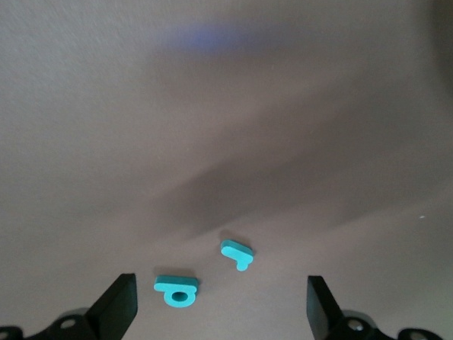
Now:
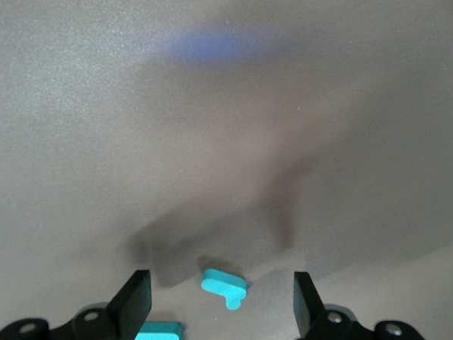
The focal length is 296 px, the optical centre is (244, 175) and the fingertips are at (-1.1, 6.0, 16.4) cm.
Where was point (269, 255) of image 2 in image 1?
[273, 231]
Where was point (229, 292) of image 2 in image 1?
[240, 257]
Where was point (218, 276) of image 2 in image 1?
[232, 245]
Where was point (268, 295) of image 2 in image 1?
[268, 261]
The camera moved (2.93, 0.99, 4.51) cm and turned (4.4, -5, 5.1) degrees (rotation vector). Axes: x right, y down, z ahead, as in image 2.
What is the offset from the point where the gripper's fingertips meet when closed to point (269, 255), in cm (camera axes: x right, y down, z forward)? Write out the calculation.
Same point in image 1: (273, 231)
Lens distortion: small
Corrected for the turn = (273, 231) rotated by (-4.4, 5, -5.1) degrees = (306, 252)
Disparity in x = 306 - 269 = 37 px
Pixels from centre = 306 - 244 = 62 px
Depth = (focal length * move right - pixels from centre * move ahead) / disparity = (296 * 2.93 - 62 * 4.51) / 37 = (867.28 - 279.62) / 37 = 587.66 / 37 = 15.9 cm
Right of the camera = (x - centre x) * depth / focal length = (269 - 244) * 15.9 / 296 = 1.3 cm
Down from the camera = (y - centre y) * depth / focal length = (255 - 175) * 15.9 / 296 = 4.3 cm
From the fingertips = (right, down, depth) - fingertips = (1.3, 4.3, 15.9) - (-1.1, 6.0, 16.4) = (2.4, -1.7, -0.5) cm
Between the fingers? maybe
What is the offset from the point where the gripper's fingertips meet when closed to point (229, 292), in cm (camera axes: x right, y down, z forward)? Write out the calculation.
Same point in image 1: (240, 257)
Lens distortion: small
Corrected for the turn = (240, 257) rotated by (-4.4, 5, -5.1) degrees = (275, 281)
Disparity in x = 275 - 229 = 46 px
Pixels from centre = 275 - 244 = 31 px
Depth = (focal length * move right - pixels from centre * move ahead) / disparity = (296 * 2.93 - 31 * 4.51) / 46 = (867.28 - 139.81) / 46 = 727.47 / 46 = 15.8 cm
Right of the camera = (x - centre x) * depth / focal length = (229 - 244) * 15.8 / 296 = -0.8 cm
Down from the camera = (y - centre y) * depth / focal length = (292 - 175) * 15.8 / 296 = 6.2 cm
From the fingertips = (right, down, depth) - fingertips = (-0.8, 6.2, 15.8) - (-1.1, 6.0, 16.4) = (0.3, 0.2, -0.6) cm
Between the fingers? yes
